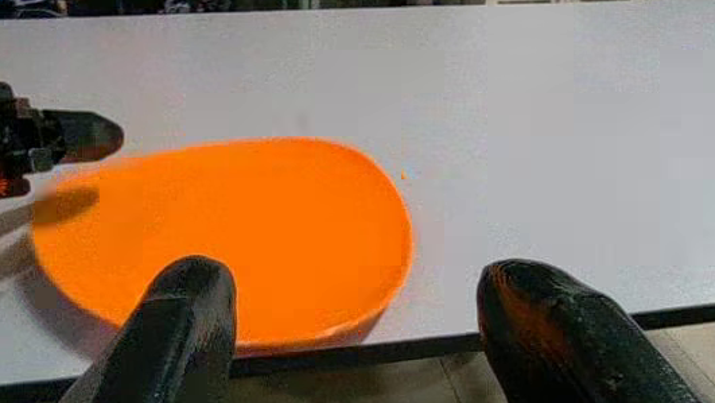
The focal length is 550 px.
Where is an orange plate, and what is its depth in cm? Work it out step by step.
Position in the image: (248, 224)
Endpoints: (36, 263), (412, 233)
Apparent size = sqrt((412 - 36)^2 + (263 - 233)^2) = 377 px
Physical size ≈ 21.5 cm
Distance = focal length * physical size / apparent size = 550 * 21.5 / 377 = 31.4 cm
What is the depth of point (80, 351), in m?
0.260
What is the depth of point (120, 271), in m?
0.309
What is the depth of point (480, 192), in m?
0.383
